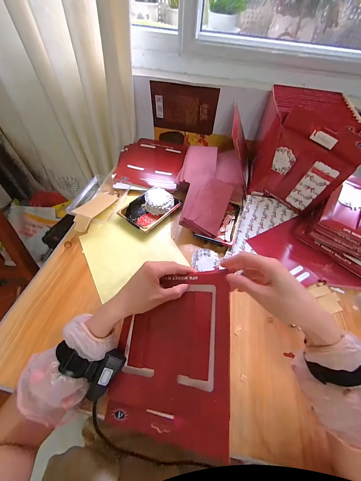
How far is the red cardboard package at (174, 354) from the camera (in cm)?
33.2
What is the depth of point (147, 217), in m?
0.583
